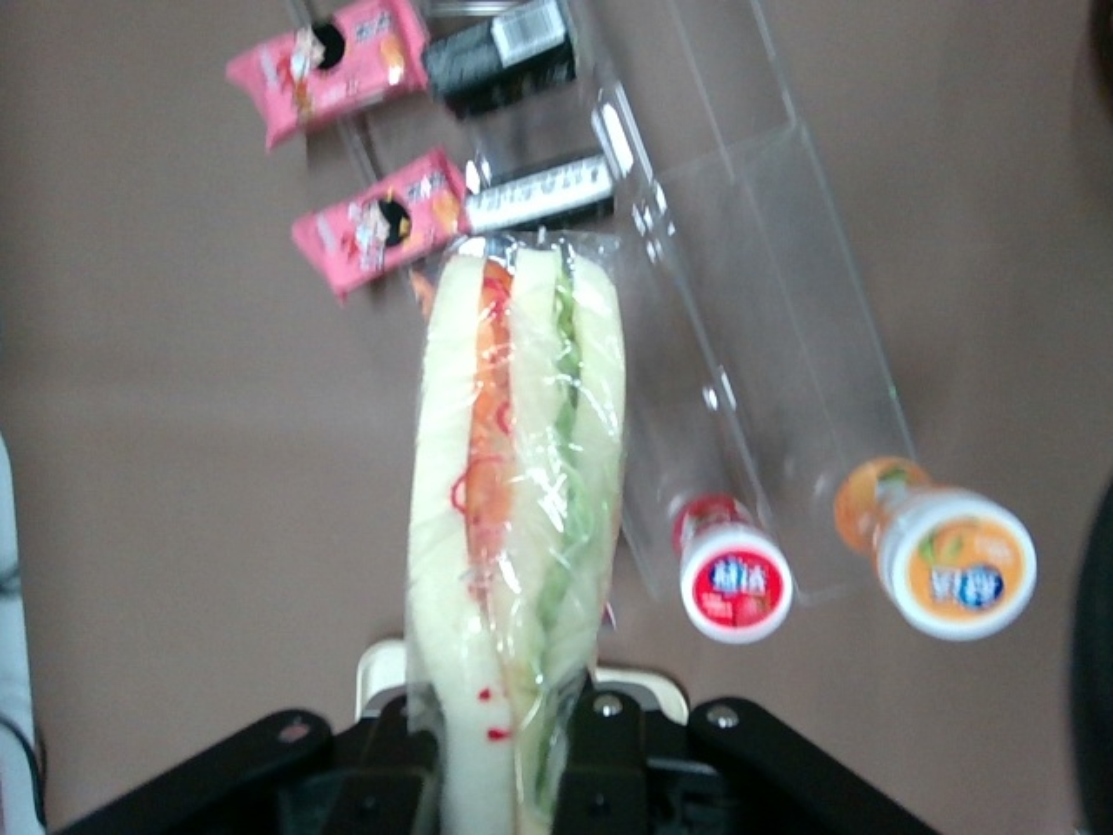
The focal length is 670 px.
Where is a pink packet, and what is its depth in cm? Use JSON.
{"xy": [315, 73], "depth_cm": 40.5}
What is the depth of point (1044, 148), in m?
0.438
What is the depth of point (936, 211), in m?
0.451
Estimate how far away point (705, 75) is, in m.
0.448
